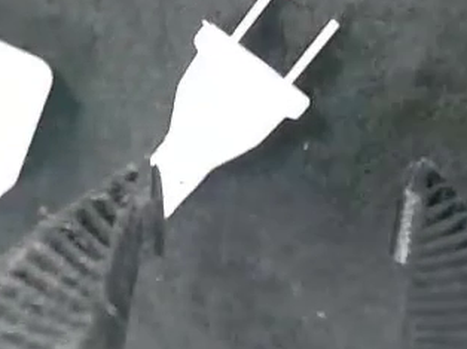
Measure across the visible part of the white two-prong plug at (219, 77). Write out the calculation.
Physical span ≈ 2.3 cm
Edge pixels: (193, 43), (265, 137)
Span in the image = sqrt((265 - 193)^2 + (137 - 43)^2) = 118 px
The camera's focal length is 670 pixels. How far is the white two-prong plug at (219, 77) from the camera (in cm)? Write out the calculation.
Distance = focal length * physical span / span in the image = 670 * 2.3 / 118 = 13.1 cm
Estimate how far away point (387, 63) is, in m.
0.13
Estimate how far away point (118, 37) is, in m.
0.13
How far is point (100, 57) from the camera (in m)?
0.14
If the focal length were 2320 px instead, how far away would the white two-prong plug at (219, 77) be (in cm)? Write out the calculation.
Distance = focal length * physical span / span in the image = 2320 * 2.3 / 118 = 45.2 cm
